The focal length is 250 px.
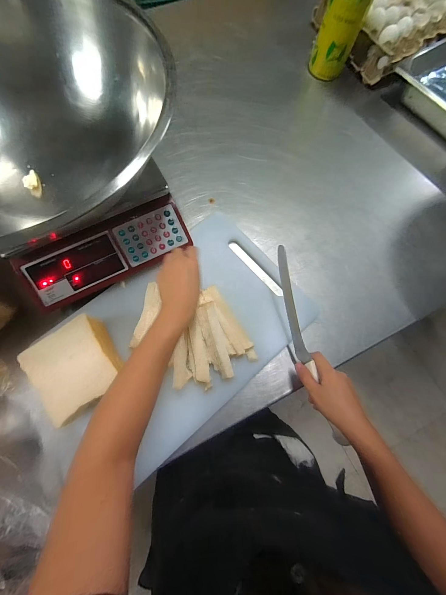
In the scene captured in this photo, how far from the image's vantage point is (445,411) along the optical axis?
126.5 cm

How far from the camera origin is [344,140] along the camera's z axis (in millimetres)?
603

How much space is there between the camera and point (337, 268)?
0.507 meters

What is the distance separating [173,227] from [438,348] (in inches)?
58.87

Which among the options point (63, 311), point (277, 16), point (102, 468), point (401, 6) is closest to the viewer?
point (102, 468)

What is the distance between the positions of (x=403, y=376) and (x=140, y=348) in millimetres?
1487

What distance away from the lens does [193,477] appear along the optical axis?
13.94 inches

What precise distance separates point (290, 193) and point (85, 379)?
1.793 ft

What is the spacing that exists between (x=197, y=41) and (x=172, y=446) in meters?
1.054

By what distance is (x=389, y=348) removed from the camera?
130.9 centimetres

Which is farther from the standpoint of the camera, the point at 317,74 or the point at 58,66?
the point at 317,74

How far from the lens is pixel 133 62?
349mm

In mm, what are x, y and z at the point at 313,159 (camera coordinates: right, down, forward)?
(217, -328, 586)

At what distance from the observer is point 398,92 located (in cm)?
60.8

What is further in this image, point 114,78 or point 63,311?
point 63,311

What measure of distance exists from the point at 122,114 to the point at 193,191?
0.639 feet

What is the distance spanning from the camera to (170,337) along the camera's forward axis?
0.341 meters

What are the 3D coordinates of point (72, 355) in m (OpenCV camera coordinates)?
(-0.237, 0.091, 0.387)

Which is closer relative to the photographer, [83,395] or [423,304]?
[83,395]

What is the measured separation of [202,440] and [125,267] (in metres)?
0.334

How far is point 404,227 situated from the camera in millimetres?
531

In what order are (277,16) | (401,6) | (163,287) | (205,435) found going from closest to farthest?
(163,287) < (205,435) < (401,6) < (277,16)

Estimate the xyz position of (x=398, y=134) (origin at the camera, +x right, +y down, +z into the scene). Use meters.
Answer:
(0.456, -0.425, 0.640)
